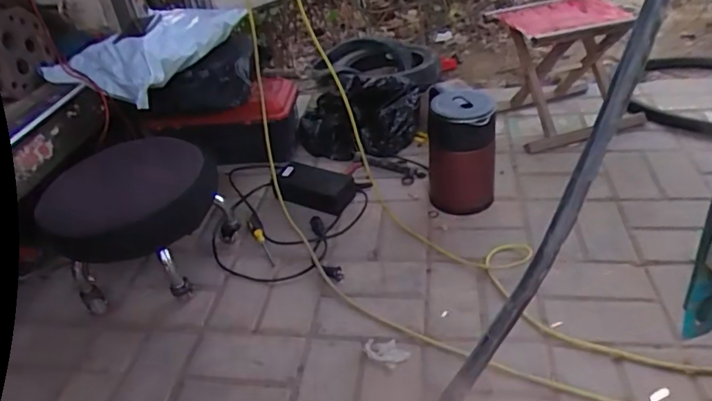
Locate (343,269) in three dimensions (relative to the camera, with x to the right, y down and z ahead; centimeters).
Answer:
(-2.4, 13.6, 106.2)

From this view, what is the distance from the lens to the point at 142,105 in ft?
3.63

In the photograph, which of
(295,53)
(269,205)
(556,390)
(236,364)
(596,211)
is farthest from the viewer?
(295,53)

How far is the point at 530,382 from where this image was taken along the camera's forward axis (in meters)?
0.82

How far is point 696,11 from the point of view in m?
2.00

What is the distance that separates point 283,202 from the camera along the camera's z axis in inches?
49.18

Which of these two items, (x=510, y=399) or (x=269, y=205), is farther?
(x=269, y=205)

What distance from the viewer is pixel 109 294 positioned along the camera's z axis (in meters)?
1.05

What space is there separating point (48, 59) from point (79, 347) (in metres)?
0.64

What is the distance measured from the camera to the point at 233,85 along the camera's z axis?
3.981ft

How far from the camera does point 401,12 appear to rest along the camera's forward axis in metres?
2.19

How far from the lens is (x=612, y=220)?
1112 mm

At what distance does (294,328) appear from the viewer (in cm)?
94.7

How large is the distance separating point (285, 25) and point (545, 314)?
165.1 cm

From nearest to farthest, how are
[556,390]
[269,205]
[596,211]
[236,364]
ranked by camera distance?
[556,390]
[236,364]
[596,211]
[269,205]

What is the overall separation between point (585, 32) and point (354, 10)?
1.13m

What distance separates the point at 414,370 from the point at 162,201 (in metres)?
0.54

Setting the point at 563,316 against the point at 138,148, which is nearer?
the point at 563,316

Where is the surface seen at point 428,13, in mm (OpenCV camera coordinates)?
(281, -728, 2088)

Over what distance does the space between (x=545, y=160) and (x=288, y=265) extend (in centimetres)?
65.9

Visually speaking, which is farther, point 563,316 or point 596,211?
point 596,211

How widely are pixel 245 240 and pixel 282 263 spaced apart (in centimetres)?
11.1

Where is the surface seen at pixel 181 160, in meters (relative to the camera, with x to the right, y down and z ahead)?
(-0.330, -0.075, 1.014)
